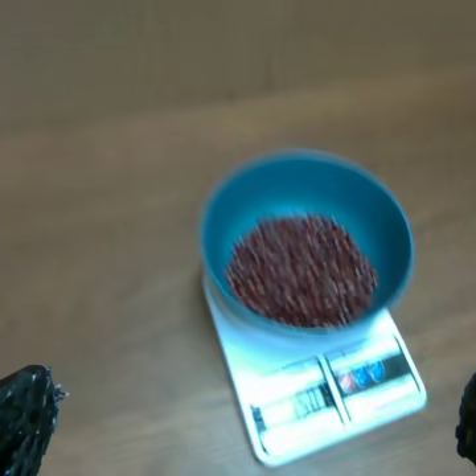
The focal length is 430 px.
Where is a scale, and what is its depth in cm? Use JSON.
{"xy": [327, 385], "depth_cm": 35.6}
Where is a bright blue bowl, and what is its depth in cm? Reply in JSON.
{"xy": [300, 180], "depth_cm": 40.0}
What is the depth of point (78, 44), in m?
0.467
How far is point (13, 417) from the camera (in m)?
0.081
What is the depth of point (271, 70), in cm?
57.1
